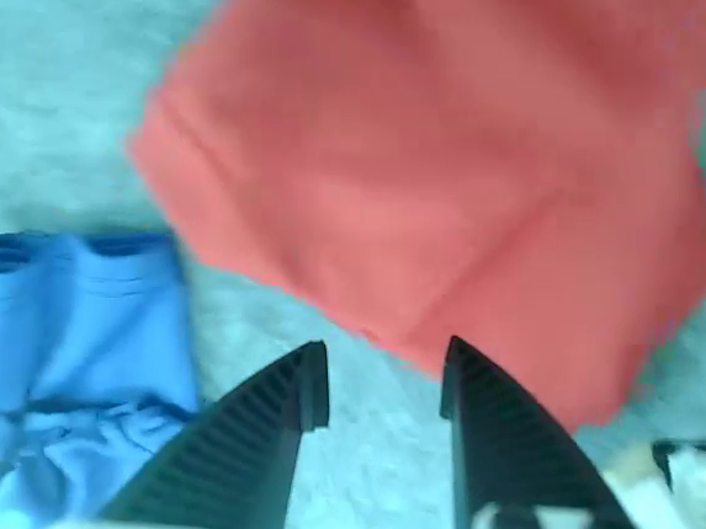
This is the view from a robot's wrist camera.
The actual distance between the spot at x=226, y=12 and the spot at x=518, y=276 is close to 15 cm.
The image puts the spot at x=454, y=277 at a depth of 23 cm.
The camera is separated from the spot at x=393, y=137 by 21 cm.
